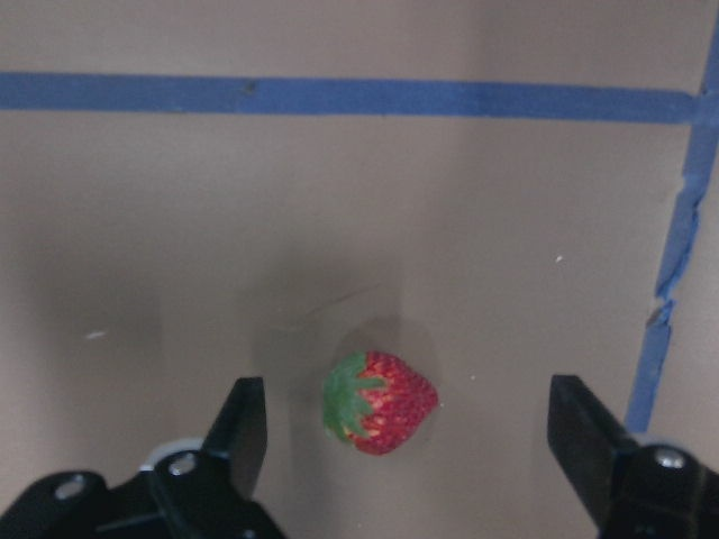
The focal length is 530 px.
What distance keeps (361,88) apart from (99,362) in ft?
0.39

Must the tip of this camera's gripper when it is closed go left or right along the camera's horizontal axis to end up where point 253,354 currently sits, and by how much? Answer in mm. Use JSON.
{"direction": "left", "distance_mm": 49}

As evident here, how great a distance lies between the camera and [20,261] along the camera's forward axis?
15.6cm

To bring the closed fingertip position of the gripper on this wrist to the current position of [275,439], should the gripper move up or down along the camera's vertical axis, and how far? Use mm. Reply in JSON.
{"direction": "down", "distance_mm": 21}

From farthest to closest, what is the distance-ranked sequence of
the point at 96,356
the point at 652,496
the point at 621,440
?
the point at 96,356 → the point at 621,440 → the point at 652,496

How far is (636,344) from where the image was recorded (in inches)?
7.20

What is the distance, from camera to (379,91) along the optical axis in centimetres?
15.0

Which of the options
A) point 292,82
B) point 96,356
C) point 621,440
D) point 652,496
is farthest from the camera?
point 96,356

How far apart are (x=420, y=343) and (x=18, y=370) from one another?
0.425 feet

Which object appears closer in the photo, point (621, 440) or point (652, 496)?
point (652, 496)

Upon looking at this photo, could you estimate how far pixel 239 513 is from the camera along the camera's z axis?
0.264 ft

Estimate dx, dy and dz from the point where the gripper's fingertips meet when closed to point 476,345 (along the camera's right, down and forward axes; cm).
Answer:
(2.5, -1.3, 1.8)

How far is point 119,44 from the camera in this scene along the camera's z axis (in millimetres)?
140

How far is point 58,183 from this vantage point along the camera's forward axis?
0.15 meters

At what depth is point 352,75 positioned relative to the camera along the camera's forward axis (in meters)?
0.15

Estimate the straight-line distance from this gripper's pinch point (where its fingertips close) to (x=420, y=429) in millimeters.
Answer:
34

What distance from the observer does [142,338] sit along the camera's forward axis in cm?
16.7

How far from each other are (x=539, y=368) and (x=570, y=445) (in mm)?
53

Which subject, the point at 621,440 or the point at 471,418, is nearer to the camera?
the point at 621,440

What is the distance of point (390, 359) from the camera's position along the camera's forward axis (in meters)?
0.16

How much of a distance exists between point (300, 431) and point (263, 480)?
2.4 cm

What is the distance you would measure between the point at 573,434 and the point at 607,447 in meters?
0.02

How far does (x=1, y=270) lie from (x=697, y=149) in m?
0.21

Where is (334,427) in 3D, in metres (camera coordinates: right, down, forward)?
(-0.011, 0.050, 0.164)

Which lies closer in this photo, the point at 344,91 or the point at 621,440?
the point at 621,440

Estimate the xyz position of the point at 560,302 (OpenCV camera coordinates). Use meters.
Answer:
(0.064, 0.012, 0.175)

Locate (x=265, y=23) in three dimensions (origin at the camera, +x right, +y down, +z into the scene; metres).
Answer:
(-0.028, -0.066, 0.142)
